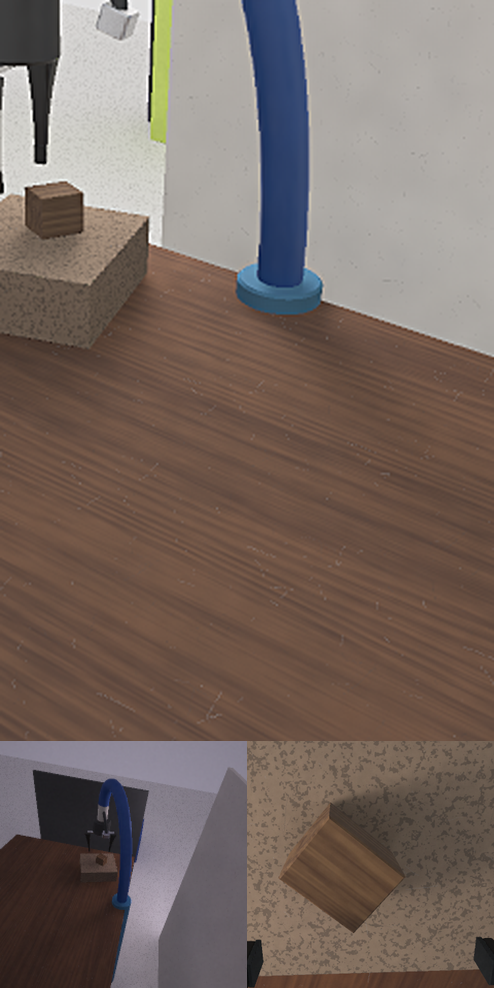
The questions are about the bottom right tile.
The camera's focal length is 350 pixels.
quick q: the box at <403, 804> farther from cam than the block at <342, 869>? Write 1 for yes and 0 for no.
1
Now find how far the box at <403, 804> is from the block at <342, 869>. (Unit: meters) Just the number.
0.058
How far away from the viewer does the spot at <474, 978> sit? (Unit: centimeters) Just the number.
31.2
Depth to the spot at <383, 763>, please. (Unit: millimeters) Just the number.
186
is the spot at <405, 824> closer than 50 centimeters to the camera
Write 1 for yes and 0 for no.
1
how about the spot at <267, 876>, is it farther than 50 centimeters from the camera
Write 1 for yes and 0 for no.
0
